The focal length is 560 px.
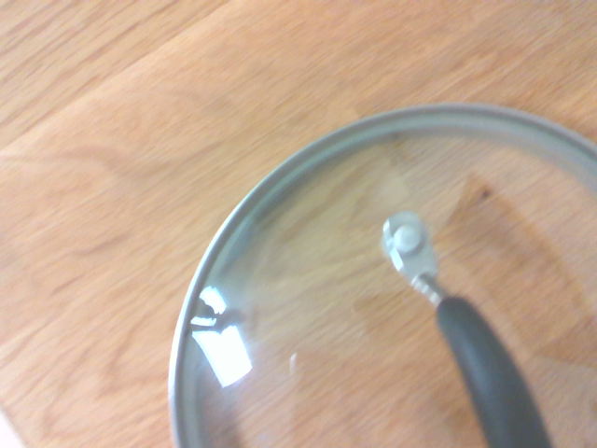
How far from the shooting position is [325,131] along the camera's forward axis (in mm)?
167

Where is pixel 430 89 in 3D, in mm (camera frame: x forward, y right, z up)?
(168, 39, 38)

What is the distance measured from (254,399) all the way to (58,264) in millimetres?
69

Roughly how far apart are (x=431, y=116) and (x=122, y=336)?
0.111 m

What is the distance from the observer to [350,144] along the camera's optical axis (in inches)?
6.55

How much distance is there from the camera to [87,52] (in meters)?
0.165

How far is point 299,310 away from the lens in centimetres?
16.6

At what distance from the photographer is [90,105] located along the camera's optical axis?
165 millimetres

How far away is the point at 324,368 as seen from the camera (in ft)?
0.545

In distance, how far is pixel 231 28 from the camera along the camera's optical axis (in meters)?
0.166

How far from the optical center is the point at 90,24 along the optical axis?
16.5cm

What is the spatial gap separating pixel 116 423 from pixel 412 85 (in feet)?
0.430

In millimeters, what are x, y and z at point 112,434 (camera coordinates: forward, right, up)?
(164, -54, -62)

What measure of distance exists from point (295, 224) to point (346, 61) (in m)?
0.050

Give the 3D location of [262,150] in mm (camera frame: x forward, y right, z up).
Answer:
(167, -11, 20)

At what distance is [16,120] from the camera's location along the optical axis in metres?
0.165

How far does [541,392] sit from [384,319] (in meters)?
0.051

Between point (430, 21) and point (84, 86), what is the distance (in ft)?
0.337
